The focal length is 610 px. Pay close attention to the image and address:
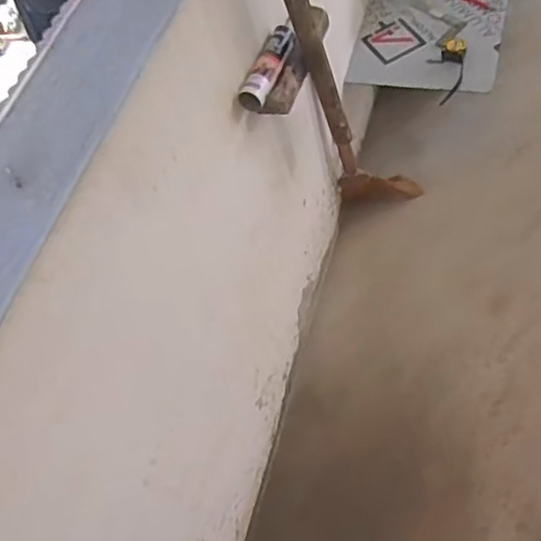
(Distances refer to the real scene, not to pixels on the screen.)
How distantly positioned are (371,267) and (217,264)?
0.78 m

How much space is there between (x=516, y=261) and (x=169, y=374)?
1.17 metres

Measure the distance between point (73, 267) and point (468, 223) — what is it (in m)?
1.36

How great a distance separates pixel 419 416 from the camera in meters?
1.48

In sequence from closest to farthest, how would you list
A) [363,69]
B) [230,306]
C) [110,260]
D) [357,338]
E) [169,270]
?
1. [110,260]
2. [169,270]
3. [230,306]
4. [357,338]
5. [363,69]

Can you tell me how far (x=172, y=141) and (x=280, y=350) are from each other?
0.67 metres

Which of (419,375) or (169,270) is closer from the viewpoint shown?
(169,270)

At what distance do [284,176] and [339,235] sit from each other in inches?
18.64

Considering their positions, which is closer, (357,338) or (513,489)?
(513,489)

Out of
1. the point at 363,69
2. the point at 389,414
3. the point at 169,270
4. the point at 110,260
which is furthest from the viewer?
the point at 363,69

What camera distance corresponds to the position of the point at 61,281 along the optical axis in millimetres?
826

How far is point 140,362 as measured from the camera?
100.5 centimetres

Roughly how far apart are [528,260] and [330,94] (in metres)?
0.84

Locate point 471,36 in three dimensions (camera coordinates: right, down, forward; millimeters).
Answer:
(599, -681, 1771)

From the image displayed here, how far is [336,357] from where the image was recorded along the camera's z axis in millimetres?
1639

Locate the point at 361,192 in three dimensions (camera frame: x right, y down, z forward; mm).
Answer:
(297, -239, 1910)

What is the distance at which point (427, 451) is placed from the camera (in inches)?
56.31

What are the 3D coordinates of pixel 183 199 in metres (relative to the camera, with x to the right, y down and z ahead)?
(-0.133, -0.112, 1.071)

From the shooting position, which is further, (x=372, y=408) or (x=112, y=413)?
(x=372, y=408)

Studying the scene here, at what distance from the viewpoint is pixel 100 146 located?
89.6cm

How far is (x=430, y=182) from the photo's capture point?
195.0cm

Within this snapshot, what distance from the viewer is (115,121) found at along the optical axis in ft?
3.02

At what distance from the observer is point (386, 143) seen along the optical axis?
1.98 metres
